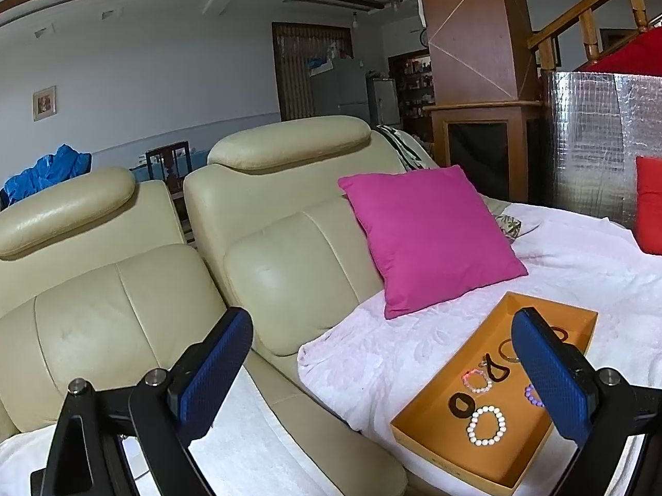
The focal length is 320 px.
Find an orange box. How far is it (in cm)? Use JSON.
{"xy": [427, 429], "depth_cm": 39.8}
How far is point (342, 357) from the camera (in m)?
0.605
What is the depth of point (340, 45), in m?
5.038
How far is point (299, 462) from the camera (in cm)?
35.4
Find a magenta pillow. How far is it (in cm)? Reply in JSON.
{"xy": [436, 241], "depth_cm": 73.2}
